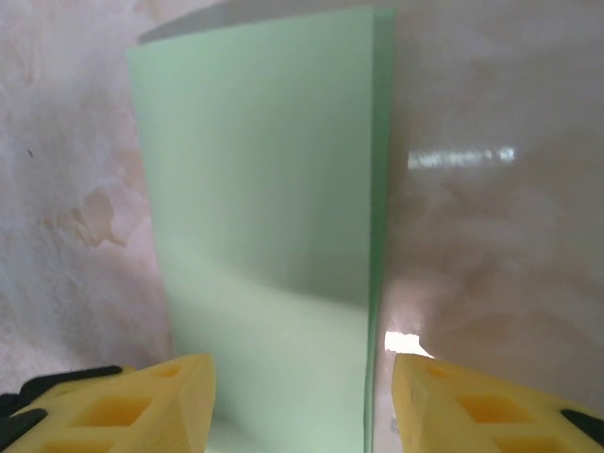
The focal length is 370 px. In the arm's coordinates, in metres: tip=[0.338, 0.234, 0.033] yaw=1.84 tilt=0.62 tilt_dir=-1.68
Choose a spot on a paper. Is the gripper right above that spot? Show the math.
Paper: at (265, 189)
Spot straight below the gripper: (345, 333)
Error right in the picture ≈ -0.027 m
Error up in the picture ≈ 0.042 m
Picture right, in the arm's axes = (cos(yaw), sin(yaw)) = (cos(1.84), sin(1.84)) = (-0.266, 0.964)
Picture up, in the arm's axes = (-sin(yaw), cos(yaw)) = (-0.964, -0.266)
Move = error right · picture right + error up · picture up = -0.027 · (-0.266, 0.964) + 0.042 · (-0.964, -0.266) = (-0.033, -0.037) m
Target = tip + move = (0.338, 0.234) + (-0.033, -0.037) = (0.305, 0.197) m
Distance to move = √((-0.033)² + (-0.037)²) = 0.050 m
Lined up (within 0.02 m)? 0.050 ≥ 0.02, so no
